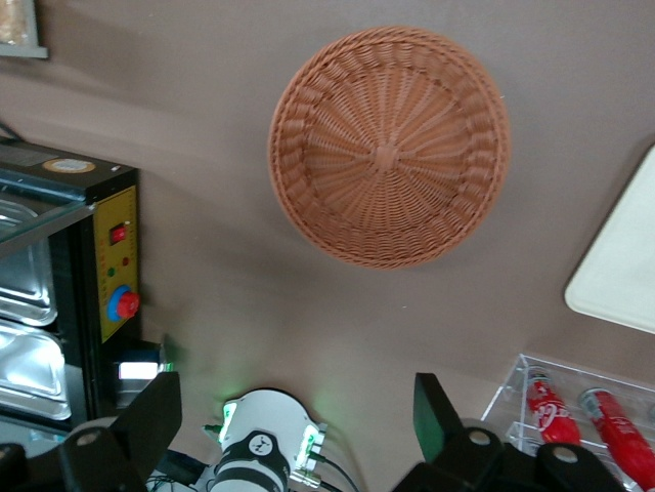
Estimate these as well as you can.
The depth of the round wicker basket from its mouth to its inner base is 0.051 meters.
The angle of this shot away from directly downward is 25 degrees.
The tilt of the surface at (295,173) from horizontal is 55 degrees.
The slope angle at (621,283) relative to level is 0 degrees.
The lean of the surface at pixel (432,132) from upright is 85 degrees.
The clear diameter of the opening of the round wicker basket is 0.275 meters.
